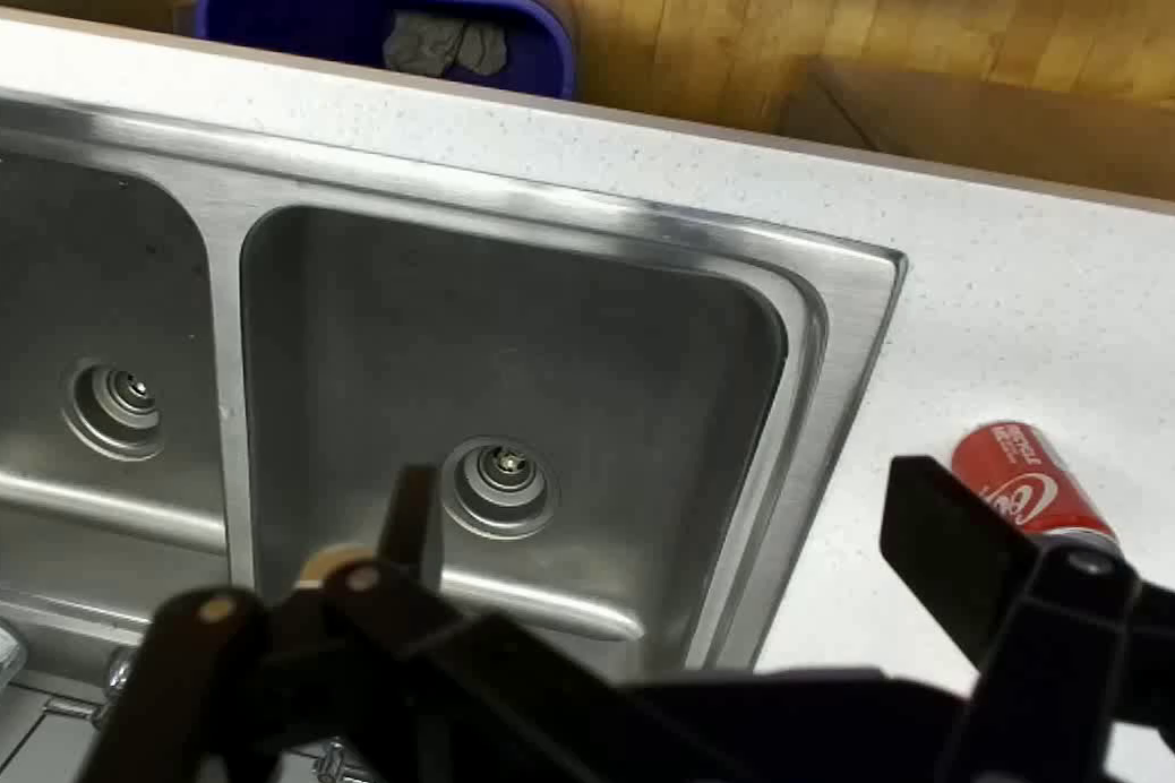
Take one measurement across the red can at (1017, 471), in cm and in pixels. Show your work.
Real size ~ 8.3 cm
Opposite edges: (971, 432), (1087, 530)
Size in pixels = sqrt((1087 - 971)**2 + (530 - 432)**2) = 152 px
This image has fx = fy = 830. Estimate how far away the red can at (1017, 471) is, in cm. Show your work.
Depth = focal length * real size / size in pixels = 830 * 8.3 / 152 = 45.3 cm
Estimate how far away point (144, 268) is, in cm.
70.5
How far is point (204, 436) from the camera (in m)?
0.790
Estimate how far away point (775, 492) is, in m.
0.543
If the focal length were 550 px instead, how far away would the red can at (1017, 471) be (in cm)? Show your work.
Depth = focal length * real size / size in pixels = 550 * 8.3 / 152 = 30.0 cm
